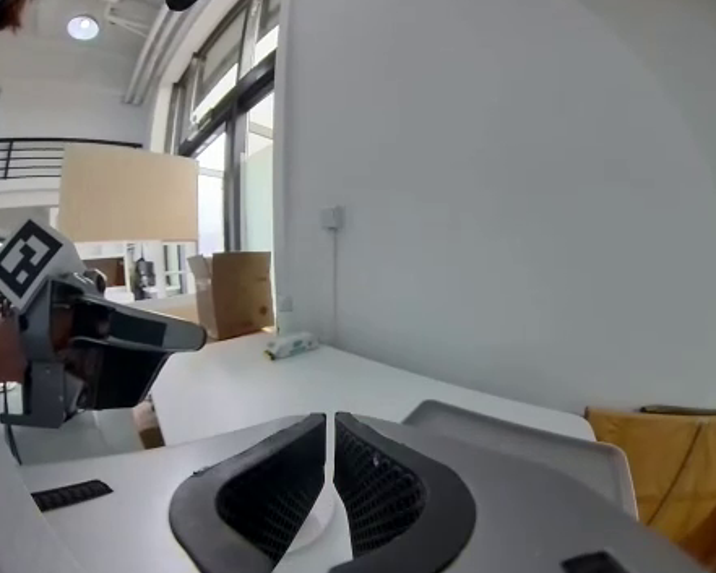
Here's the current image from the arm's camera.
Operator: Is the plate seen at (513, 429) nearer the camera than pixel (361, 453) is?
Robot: no
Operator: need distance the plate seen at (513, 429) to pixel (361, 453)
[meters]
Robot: 0.445 m
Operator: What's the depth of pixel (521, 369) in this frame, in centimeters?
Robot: 62.4 cm
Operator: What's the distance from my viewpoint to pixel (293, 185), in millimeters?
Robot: 1070 mm
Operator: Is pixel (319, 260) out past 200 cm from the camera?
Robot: no
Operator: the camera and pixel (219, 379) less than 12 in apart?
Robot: no
